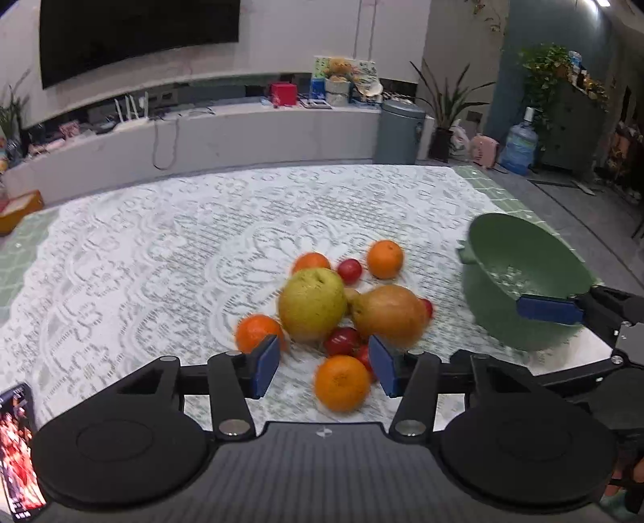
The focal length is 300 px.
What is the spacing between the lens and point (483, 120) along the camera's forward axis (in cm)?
202.5

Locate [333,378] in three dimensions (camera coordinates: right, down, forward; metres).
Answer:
(0.008, 0.084, 0.221)

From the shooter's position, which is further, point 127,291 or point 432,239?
point 432,239

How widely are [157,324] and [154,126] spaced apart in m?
1.406

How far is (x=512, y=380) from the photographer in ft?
0.243

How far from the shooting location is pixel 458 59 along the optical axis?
1.612 m

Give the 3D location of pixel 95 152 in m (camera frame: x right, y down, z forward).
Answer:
(-1.214, -0.623, 1.170)

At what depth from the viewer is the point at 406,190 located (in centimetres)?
55.1

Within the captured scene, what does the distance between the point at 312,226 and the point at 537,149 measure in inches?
102.63

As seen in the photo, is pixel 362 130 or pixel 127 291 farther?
pixel 362 130

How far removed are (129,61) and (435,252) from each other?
5.937 feet

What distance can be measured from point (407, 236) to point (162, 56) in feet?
5.500

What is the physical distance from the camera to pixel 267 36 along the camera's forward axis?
128.8 centimetres

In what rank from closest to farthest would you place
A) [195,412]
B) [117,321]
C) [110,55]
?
[195,412] < [117,321] < [110,55]

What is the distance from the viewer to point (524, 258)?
363mm

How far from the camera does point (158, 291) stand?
312mm

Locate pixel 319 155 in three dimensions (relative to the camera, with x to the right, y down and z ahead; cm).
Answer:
(-2.3, -64.7, 163.8)

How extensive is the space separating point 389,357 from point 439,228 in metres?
0.393

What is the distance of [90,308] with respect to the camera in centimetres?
27.9

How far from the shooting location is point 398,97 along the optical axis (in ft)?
5.571

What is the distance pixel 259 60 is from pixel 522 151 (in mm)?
2045

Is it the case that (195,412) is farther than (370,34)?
No

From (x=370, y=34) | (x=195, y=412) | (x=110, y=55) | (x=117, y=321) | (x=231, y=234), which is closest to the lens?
(x=195, y=412)
